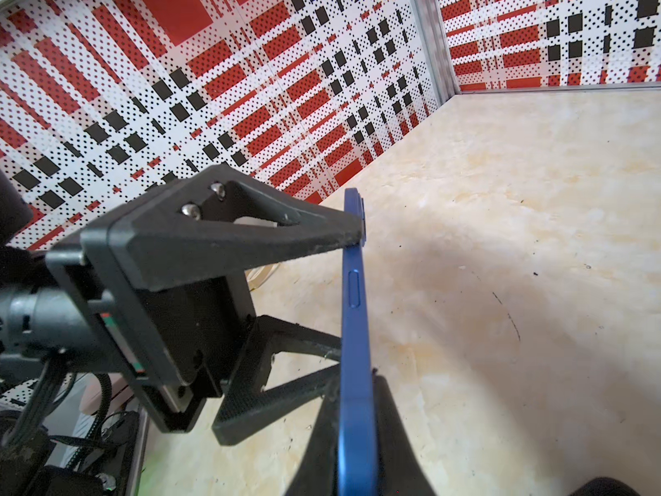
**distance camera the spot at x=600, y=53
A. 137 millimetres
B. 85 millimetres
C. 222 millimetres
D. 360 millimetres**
D

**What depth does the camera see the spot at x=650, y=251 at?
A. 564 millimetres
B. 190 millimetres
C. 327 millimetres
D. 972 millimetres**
B

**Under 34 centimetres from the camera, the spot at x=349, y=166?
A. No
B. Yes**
A

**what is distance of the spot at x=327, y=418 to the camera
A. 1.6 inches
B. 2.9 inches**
B

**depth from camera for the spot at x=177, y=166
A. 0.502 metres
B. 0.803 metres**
A

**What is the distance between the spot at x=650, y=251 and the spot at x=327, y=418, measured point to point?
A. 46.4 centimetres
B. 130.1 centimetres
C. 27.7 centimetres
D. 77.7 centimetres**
C

